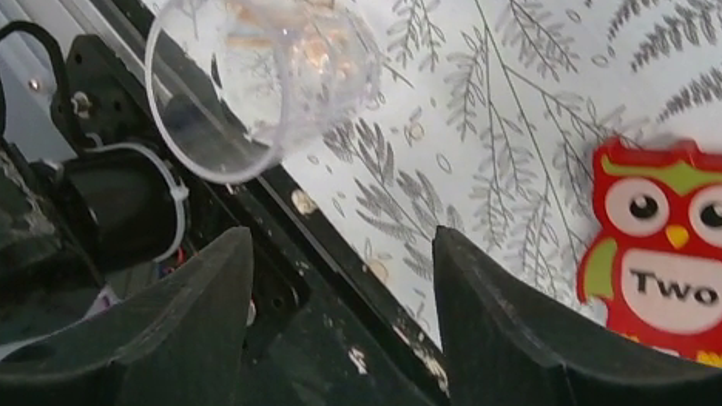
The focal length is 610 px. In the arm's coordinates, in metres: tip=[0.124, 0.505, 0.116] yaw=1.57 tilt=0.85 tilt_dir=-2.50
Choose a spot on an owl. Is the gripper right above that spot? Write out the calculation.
Owl: pixel (678, 264)
Spot straight below the gripper: (489, 167)
Gap right in the picture ~ 0.066 m
Gap up in the picture ~ -0.018 m
Picture right, in the arm's axes = (cos(yaw), sin(yaw)) = (cos(1.57), sin(1.57)) = (0.001, 1.000)
Picture up, in the arm's axes = (-sin(yaw), cos(yaw)) = (-1.000, 0.001)
Move = gap right * picture right + gap up * picture up = 0.066 * (0.001, 1.000) + (-0.018) * (-1.000, 0.001) = (0.018, 0.066) m
New position = tip + move = (0.124, 0.505) + (0.018, 0.066) = (0.142, 0.571) m
Distance to move = sqrt(0.018**2 + 0.066**2) = 0.068 m
Lined up (within 0.02 m)? 0.068 >= 0.02, so no
